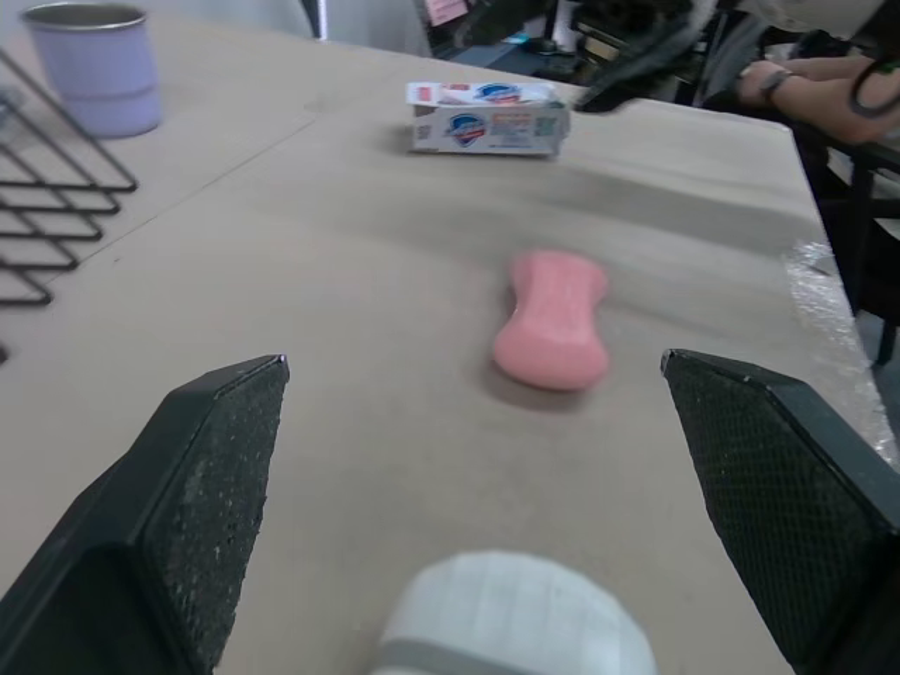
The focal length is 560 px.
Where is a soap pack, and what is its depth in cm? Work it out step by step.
Location: (490, 116)
Opposite edges: (414, 115), (570, 123)
Size in pixels = √((570 − 414)² + (123 − 115)²) = 156 px
Physical size ≈ 12.1 cm
Distance from the camera = focal length × physical size ÷ size in pixels = 560 × 12.1 ÷ 156 = 43.4 cm
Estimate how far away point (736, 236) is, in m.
0.39
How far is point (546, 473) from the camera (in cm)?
21.4
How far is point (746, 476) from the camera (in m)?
0.08
